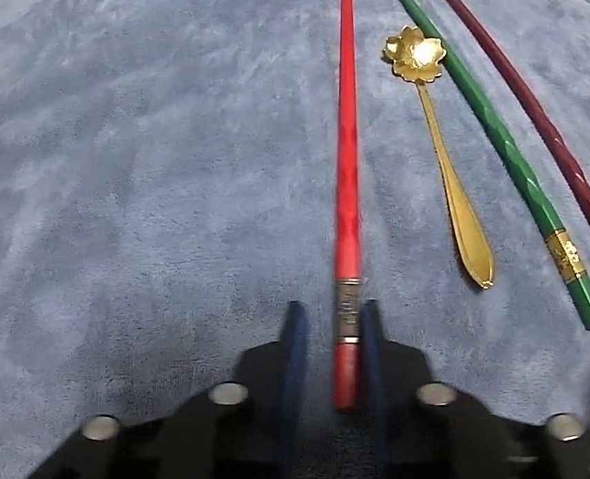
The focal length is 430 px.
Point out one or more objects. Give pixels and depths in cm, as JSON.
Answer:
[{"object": "blue mat", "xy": [54, 99], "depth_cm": 16.2}, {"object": "dark red chopstick", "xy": [517, 79], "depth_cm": 17.0}, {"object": "gold flower spoon", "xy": [441, 154], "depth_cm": 15.3}]

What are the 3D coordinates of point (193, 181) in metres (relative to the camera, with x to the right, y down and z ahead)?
(-0.036, -0.020, 0.146)

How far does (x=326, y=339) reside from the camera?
0.125m

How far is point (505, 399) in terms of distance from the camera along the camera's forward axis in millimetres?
116

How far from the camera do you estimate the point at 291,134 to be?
155 mm

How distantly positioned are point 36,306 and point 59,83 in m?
0.105

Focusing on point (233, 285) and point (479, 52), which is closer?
point (233, 285)

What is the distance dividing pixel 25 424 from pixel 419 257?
0.143 meters

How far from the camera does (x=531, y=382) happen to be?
4.63 inches

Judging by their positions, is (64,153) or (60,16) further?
(60,16)

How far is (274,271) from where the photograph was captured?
0.439 ft

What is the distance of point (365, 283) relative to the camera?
13.2 centimetres

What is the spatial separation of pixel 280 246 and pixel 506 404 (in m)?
0.090

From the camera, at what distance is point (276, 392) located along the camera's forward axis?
8.8cm

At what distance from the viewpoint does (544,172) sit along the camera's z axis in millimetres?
152

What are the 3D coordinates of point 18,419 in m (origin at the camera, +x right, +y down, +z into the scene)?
(-0.092, 0.061, 0.110)

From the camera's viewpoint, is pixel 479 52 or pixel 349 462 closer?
pixel 349 462

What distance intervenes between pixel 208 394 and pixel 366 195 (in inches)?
3.50
